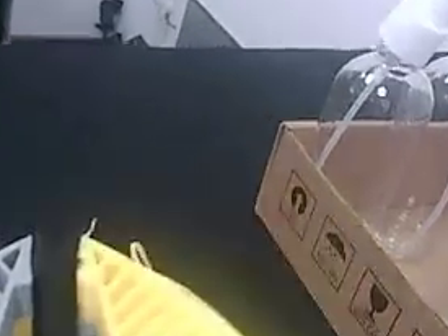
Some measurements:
the box at pixel column 387, row 319 distance to camera ... 0.29 m
the box at pixel column 387, row 319 / pixel column 145, row 289 distance ... 0.20 m
closer one (pixel column 304, row 57, pixel column 145, row 289) ... pixel column 145, row 289
est. distance pixel column 432, row 279 to pixel column 349, row 41 ... 0.86 m
real distance pixel column 429, row 162 to pixel column 304, row 57 ... 0.22 m
far object pixel column 432, row 279 vs pixel column 349, row 41 ... pixel column 349, row 41
distance from camera to pixel column 100, row 222 ... 0.36 m
